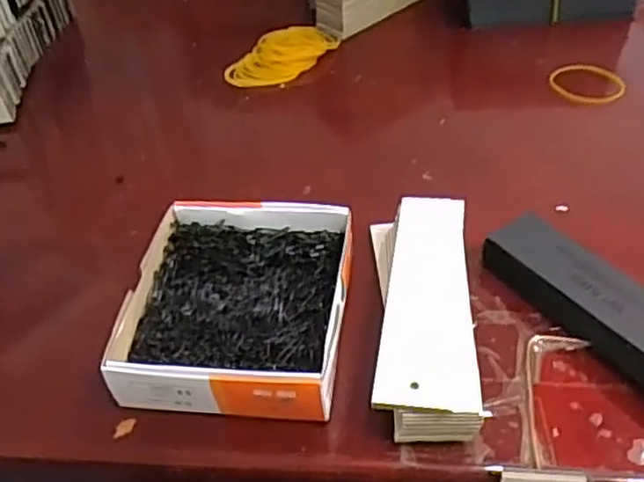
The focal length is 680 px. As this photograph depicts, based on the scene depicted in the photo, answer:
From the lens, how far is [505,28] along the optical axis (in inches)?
22.00

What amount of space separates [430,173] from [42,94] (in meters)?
0.335

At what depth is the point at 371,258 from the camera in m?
0.369

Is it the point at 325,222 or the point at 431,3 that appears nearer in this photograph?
the point at 325,222

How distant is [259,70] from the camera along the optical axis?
1.705 ft

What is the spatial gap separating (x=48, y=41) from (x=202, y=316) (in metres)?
0.365

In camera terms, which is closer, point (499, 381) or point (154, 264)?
point (499, 381)

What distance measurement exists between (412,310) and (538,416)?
7.0 centimetres

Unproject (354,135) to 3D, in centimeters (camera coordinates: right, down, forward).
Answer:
(2.2, -7.3, 47.4)

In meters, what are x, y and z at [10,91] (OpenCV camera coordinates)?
(-0.225, -0.108, 0.492)

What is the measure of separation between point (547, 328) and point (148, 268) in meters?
0.199

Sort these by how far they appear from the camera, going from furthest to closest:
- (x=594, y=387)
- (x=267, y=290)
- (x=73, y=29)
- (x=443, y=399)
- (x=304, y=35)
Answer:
1. (x=73, y=29)
2. (x=304, y=35)
3. (x=267, y=290)
4. (x=594, y=387)
5. (x=443, y=399)

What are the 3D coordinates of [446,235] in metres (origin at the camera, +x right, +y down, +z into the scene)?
(0.062, -0.003, 0.341)

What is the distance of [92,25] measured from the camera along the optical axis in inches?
30.44

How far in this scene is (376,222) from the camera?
38.3cm

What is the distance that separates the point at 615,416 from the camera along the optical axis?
29.2 cm

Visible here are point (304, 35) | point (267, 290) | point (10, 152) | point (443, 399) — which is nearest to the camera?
point (443, 399)

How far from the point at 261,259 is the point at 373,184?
97 millimetres

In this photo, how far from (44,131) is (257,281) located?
1.003 feet

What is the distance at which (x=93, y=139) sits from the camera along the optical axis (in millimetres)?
650

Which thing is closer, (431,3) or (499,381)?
(499,381)

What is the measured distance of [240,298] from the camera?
337 mm

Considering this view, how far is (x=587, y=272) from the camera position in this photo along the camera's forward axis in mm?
324
